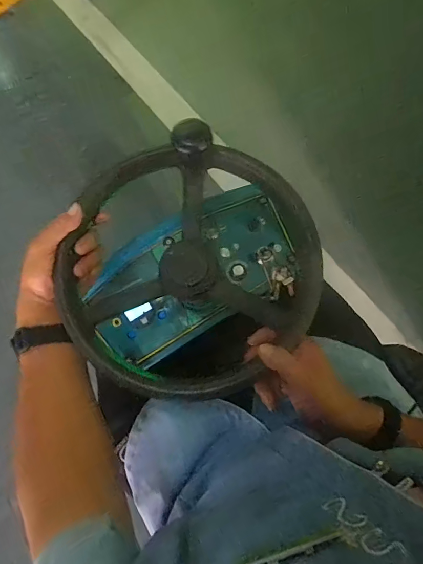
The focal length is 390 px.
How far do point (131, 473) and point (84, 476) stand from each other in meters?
0.21

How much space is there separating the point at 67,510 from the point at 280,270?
405mm

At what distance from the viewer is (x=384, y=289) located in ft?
4.84

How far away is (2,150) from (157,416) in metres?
1.86

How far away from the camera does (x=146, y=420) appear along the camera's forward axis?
598mm

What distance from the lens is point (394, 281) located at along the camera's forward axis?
142.9 cm

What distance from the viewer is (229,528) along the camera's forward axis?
0.33 m

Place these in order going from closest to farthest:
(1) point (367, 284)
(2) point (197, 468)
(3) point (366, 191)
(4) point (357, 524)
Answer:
(4) point (357, 524) < (2) point (197, 468) < (3) point (366, 191) < (1) point (367, 284)

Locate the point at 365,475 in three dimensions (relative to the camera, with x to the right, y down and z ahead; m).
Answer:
(0.123, 0.154, 0.311)

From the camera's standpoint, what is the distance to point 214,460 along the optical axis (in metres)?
0.54

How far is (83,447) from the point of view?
41.6 centimetres

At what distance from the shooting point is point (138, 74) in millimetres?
1975

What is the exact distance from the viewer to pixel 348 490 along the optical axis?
30.7 centimetres

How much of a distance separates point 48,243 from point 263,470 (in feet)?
1.14

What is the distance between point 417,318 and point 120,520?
4.365 feet

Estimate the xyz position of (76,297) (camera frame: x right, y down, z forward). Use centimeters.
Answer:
(-15.9, 1.8, 45.9)

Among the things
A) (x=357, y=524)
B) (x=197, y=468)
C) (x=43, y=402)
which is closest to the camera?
(x=357, y=524)

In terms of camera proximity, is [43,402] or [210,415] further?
[210,415]

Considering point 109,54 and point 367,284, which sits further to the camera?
point 109,54

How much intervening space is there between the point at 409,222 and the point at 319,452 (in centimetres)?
106.3

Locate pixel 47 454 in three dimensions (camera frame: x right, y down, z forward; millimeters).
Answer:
(-167, 175, 397)

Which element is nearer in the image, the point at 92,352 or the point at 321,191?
the point at 92,352

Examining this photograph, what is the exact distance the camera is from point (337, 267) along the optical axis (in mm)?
1576
